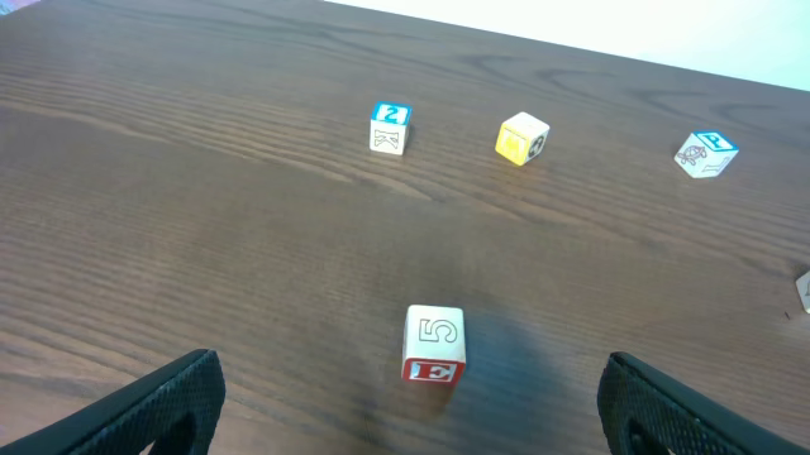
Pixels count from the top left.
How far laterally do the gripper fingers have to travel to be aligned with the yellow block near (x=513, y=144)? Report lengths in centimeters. Right 9 cm
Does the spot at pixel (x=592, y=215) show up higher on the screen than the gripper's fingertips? Yes
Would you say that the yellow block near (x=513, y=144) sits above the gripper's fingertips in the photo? Yes
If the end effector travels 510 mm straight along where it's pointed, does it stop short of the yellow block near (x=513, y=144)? No
